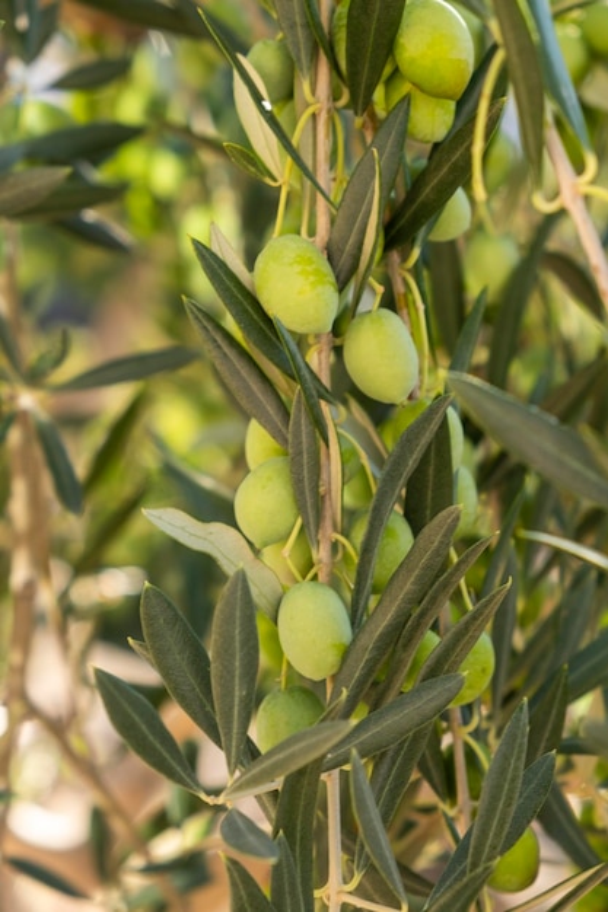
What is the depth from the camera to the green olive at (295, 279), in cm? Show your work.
Edges: (297, 234), (297, 334)
Physical size across the line of sight ~ 2.4 cm
Size in the image = 334 - 234 = 100 px
Focal length ~ 3150 px
Depth = focal length * physical size / size in the image = 3150 * 2.4 / 100 = 75.6 cm
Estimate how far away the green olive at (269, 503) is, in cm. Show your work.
Edges: (265, 461), (265, 547)
Physical size across the line of sight ~ 2.1 cm
Size in the image = 547 - 461 = 86 px
Depth = focal length * physical size / size in the image = 3150 * 2.1 / 86 = 76.9 cm
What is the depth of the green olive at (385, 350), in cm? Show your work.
Edges: (381, 308), (381, 403)
Physical size across the line of sight ~ 2.3 cm
Size in the image = 403 - 308 = 95 px
Depth = focal length * physical size / size in the image = 3150 * 2.3 / 95 = 76.3 cm
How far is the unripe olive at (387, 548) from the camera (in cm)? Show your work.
Edges: (396, 510), (374, 594)
Physical size across the line of sight ~ 2.1 cm
Size in the image = sqrt((396 - 374)**2 + (594 - 510)**2) = 87 px
Depth = focal length * physical size / size in the image = 3150 * 2.1 / 87 = 76.0 cm
